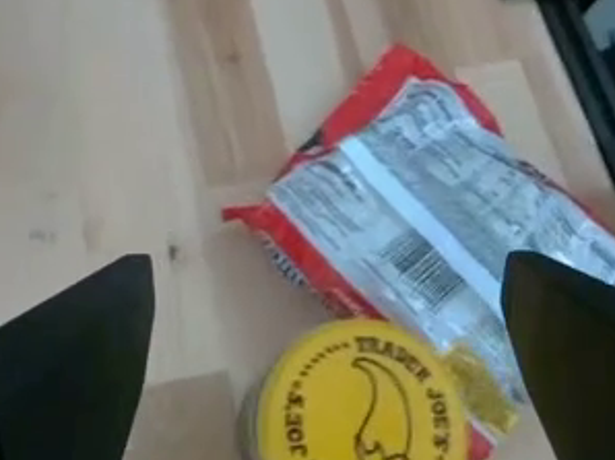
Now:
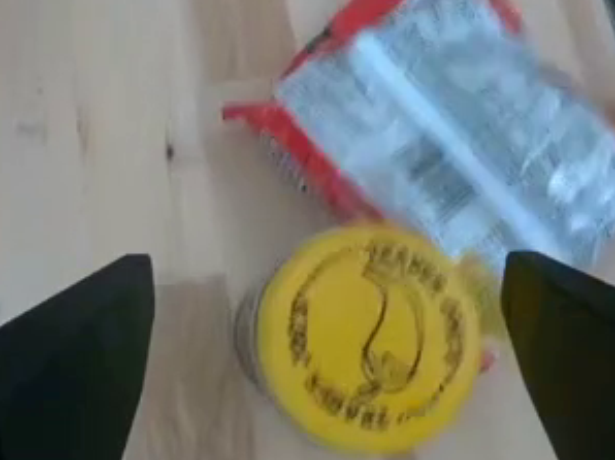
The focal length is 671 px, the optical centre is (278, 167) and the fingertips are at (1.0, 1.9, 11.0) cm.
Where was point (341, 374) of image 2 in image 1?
out of view
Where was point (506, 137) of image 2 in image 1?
[490, 228]
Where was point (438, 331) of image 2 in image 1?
[426, 416]
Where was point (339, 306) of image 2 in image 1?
[332, 397]
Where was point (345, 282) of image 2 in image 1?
[337, 373]
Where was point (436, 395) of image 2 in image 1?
out of view
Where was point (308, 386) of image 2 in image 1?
out of view
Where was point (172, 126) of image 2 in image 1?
[174, 227]
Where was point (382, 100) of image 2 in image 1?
[371, 197]
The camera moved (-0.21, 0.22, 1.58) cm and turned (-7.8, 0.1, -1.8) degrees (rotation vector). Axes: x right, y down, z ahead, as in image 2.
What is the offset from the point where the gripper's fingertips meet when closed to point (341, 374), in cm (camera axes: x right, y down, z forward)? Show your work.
Same point in image 1: out of view, so can't triangulate
Depth ≈ 13.8 cm
Right of the camera = (x - centre x) × depth / focal length = (341 - 278) × 13.8 / 671 = 1.3 cm
Down from the camera = (y - centre y) × depth / focal length = (374 - 167) × 13.8 / 671 = 4.3 cm
Offset = (right, down, depth) - fingertips = (1.3, 4.3, 13.8) - (1.0, 1.9, 11.0) = (0.3, 2.4, 2.8) cm
Between the fingers? no
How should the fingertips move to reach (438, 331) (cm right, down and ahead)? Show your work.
Same point in image 1: (426, 416)
Lens distortion: small
Without the rotation = (426, 416) rotated by (7.8, -0.1, 1.8) degrees = (413, 321)
Parallax in x = 413 - 438 = -25 px
Pixels from centre = 413 - 278 = 135 px
Depth = (focal length × move right - pixels from centre × move ahead) / parallax = (671 × (-0.21) - 135 × 1.58) / (-25) = (-140.91 - 213.3) / (-25) = -354.21 / (-25) = 14.2 cm
Right of the camera = (x - centre x) × depth / focal length = (438 - 278) × 14.2 / 671 = 3.4 cm
Down from the camera = (y - centre y) × depth / focal length = (331 - 167) × 14.2 / 671 = 3.5 cm
Offset = (right, down, depth) - fingertips = (3.4, 3.5, 14.2) - (1.0, 1.9, 11.0) = (2.4, 1.6, 3.2) cm
Between the fingers? no
